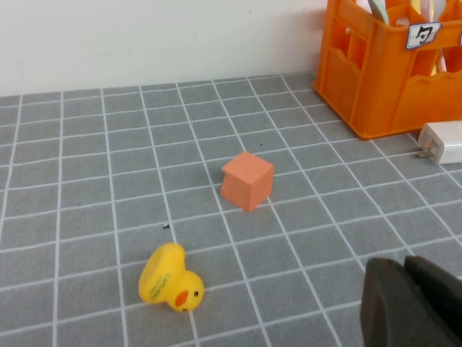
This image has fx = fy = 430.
What's the grasp width for the duck at column 166, row 281 (centimetres)? Leave out the unit.

4.7

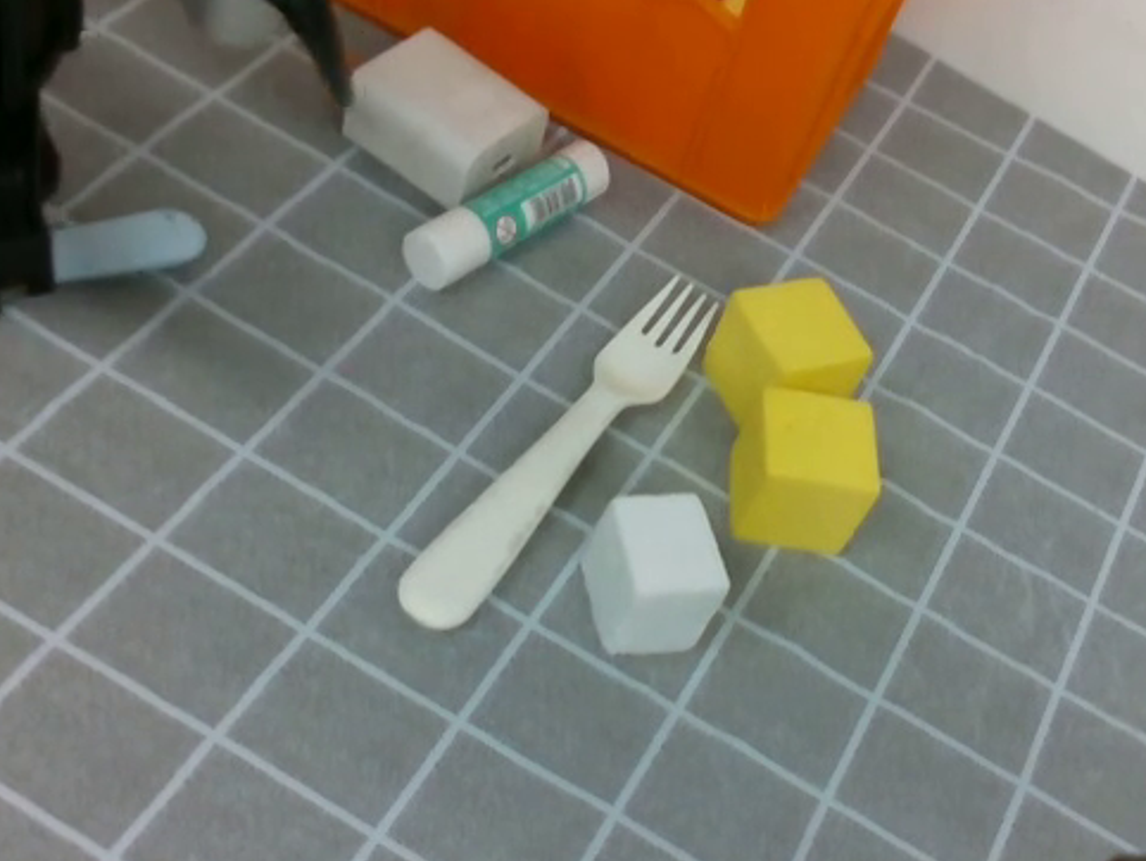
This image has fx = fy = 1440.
What's the grasp width for the white block at column 431, row 110 (centimetres)? Leave out the unit.

5.8

